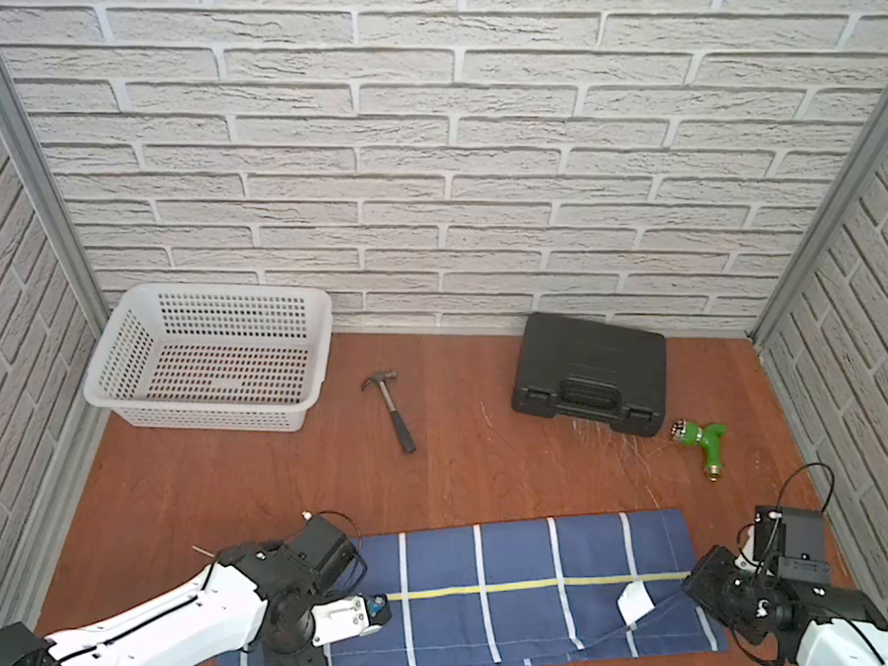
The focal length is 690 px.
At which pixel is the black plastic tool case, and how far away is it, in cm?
(615, 374), 110.1 cm
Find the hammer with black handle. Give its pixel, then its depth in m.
(382, 379), 1.150 m
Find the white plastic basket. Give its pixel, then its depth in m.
(175, 355), 1.190 m
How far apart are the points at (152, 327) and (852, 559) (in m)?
1.17
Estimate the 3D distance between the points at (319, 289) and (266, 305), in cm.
9.4
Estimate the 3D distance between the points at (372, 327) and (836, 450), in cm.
78.4
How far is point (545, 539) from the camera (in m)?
0.95
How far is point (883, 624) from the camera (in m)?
0.58
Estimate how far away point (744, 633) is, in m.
0.77
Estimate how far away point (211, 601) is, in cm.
56.3
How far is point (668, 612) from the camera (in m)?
0.90
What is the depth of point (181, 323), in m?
1.19
